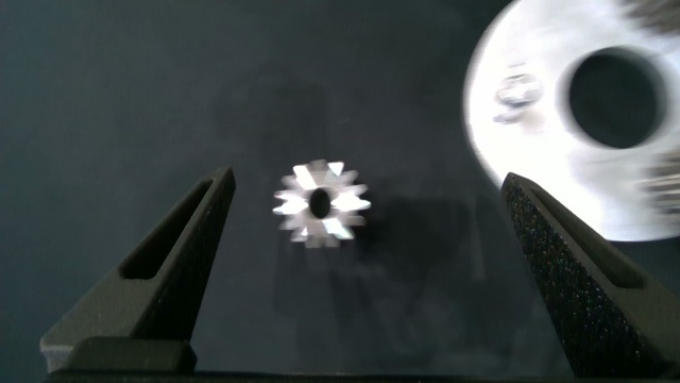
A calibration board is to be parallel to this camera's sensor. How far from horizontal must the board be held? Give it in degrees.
8°.
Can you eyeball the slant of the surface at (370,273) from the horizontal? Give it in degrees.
0°.
